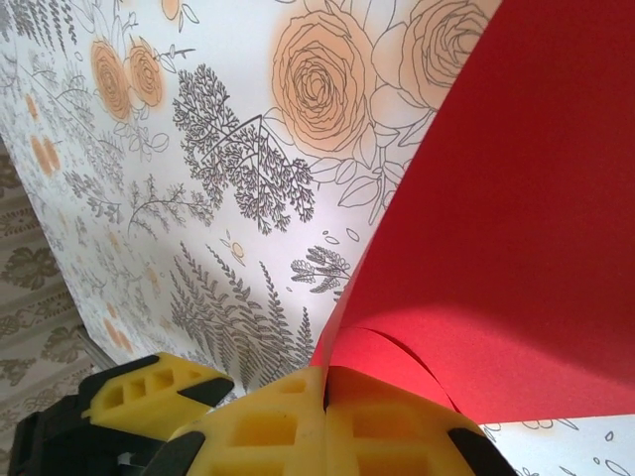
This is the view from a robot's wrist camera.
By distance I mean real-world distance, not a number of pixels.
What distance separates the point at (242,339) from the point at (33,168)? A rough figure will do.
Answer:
about 35 cm
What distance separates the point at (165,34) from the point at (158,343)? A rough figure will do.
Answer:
about 26 cm
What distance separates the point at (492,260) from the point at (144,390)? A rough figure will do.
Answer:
about 17 cm
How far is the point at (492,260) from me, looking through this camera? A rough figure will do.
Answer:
about 9 cm
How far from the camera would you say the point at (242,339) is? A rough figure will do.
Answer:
about 21 cm
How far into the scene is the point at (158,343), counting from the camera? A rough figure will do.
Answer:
about 33 cm
